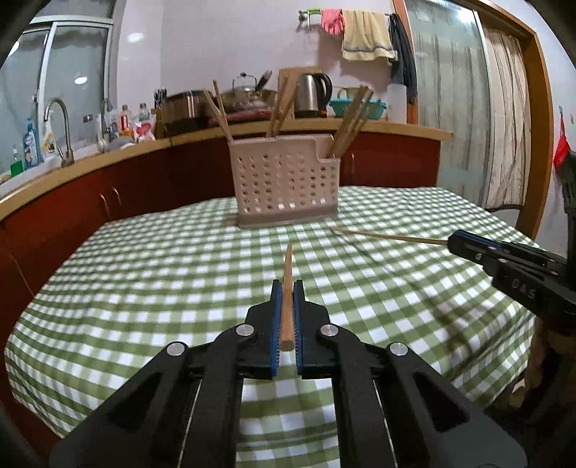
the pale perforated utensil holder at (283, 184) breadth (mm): 178
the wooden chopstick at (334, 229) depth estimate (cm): 35.2
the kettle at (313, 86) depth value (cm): 80.0
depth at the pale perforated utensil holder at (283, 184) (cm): 35.1
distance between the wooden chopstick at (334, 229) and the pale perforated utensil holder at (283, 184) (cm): 11.1
